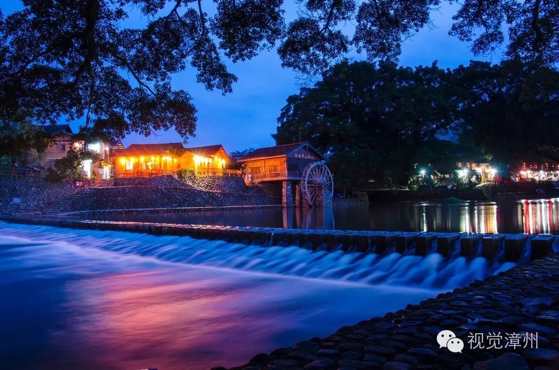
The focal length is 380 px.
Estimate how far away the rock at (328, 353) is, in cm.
239.6
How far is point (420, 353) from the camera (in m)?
2.211
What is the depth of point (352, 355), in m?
2.291
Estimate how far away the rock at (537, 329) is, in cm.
239.1
